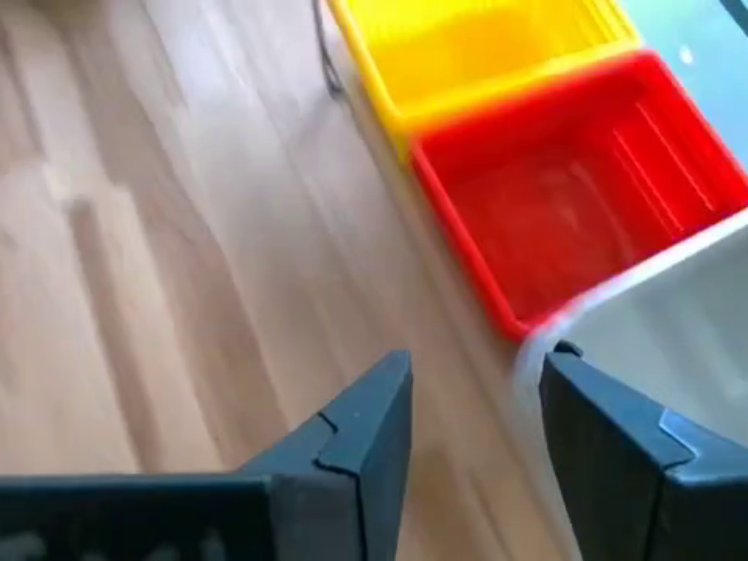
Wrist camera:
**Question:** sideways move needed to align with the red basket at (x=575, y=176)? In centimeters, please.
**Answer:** Right: 9.5 cm.

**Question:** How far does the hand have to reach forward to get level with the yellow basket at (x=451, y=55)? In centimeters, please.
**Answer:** Approx. 30.2 cm.

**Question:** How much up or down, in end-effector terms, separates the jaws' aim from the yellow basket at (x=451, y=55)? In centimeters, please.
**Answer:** Up: 8.1 cm.

